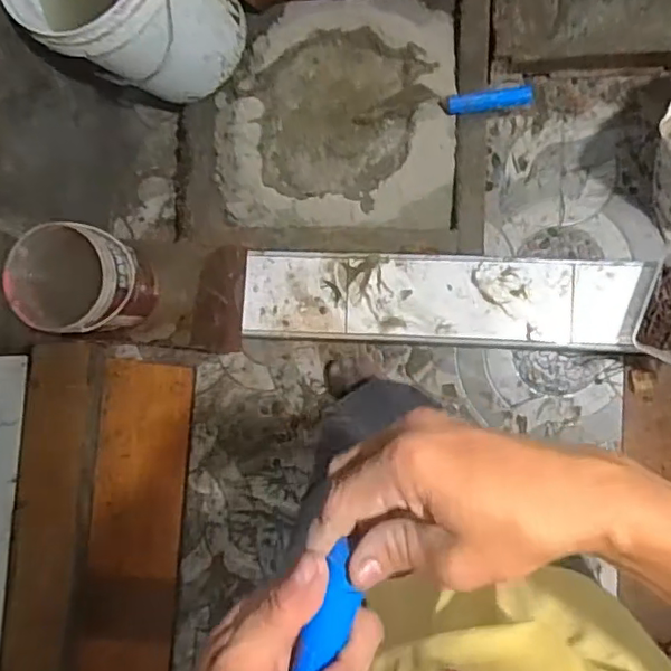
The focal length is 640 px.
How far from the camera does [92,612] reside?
1.372m

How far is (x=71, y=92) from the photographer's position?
121.6cm

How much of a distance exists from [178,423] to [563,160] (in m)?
0.958

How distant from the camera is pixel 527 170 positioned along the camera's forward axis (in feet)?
4.110

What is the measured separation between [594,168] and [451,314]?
0.431 m

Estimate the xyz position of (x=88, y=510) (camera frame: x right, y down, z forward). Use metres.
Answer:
(-0.504, 0.358, 1.374)

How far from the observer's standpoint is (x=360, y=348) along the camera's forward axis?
4.325ft

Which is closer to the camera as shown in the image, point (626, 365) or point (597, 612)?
point (597, 612)

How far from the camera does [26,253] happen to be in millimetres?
1069

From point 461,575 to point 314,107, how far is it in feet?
3.652

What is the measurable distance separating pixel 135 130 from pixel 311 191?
0.450m

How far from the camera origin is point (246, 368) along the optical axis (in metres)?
1.366

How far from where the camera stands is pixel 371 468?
0.296m

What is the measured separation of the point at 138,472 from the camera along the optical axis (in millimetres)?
1379

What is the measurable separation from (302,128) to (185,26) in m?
0.285

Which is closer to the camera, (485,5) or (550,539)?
(550,539)

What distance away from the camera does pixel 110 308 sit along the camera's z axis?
1.083 m

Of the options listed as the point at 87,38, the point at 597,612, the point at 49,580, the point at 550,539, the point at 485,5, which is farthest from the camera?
the point at 49,580

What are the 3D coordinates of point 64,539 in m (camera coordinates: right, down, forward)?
(-0.526, 0.396, 1.306)

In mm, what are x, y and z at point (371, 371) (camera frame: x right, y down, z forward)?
(74, 72, 1290)

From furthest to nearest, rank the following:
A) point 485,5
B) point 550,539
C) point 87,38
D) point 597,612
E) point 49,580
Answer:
point 49,580 > point 485,5 > point 87,38 > point 597,612 > point 550,539

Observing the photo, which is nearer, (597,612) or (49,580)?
(597,612)

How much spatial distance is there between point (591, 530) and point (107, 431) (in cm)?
127.7
